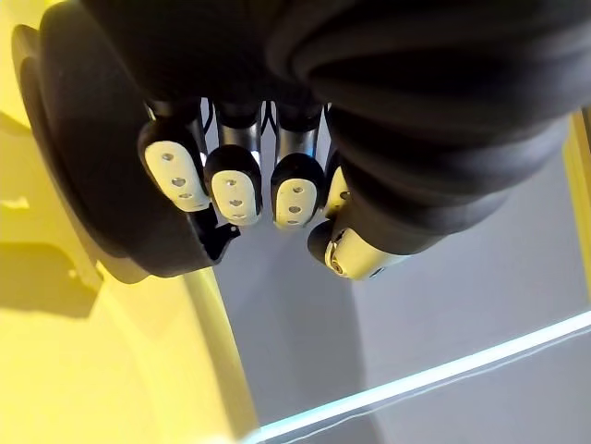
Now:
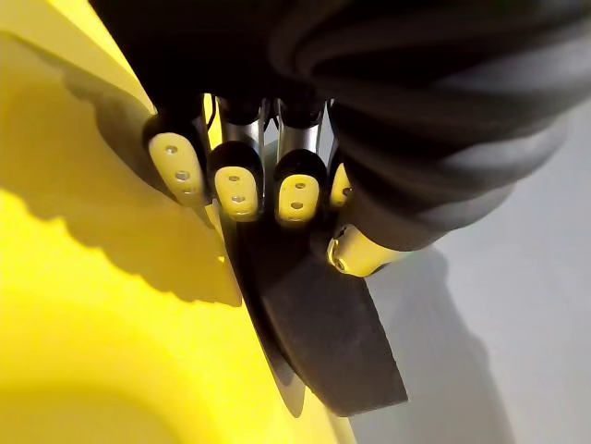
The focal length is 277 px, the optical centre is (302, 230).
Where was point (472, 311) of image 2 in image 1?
hidden
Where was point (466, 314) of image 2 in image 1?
hidden
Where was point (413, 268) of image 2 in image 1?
hidden
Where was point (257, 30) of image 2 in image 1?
on the gripper
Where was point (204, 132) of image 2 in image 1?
on the gripper
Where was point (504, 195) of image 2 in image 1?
on the gripper
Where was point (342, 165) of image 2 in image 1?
on the gripper
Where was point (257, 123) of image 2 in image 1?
on the gripper
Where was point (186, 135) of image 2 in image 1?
on the gripper
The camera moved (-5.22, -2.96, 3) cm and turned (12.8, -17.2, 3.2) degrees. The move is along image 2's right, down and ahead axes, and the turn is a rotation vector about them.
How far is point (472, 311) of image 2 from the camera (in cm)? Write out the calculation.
In image 1: hidden, so can't triangulate
Estimated depth ≈ 56.0 cm
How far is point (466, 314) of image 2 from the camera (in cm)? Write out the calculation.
In image 1: hidden, so can't triangulate
Estimated depth ≈ 56.0 cm
